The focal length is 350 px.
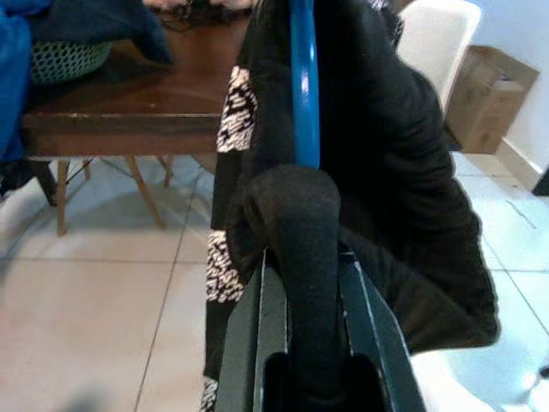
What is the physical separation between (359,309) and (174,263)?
116.9 centimetres

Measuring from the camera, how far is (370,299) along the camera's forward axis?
0.076 meters

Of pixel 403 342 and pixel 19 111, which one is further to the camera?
pixel 19 111

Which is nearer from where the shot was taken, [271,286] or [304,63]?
[271,286]

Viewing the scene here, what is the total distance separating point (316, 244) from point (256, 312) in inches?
0.76

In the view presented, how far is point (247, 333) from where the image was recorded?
0.070 meters

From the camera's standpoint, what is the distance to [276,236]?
79 mm

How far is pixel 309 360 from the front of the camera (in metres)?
0.069

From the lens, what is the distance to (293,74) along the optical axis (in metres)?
0.108

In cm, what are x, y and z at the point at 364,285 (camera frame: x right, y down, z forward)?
(2.0, 1.9, 8.0)

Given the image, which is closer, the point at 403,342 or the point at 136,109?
the point at 403,342

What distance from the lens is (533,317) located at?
111.0 cm

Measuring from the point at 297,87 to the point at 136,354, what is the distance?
3.299ft

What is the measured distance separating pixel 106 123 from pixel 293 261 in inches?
19.63

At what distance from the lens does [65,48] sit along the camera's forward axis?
0.493m

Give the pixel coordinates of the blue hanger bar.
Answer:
(304, 95)

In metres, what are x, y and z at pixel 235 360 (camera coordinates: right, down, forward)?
(-0.008, 0.030, 0.066)

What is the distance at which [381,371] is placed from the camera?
6.2cm
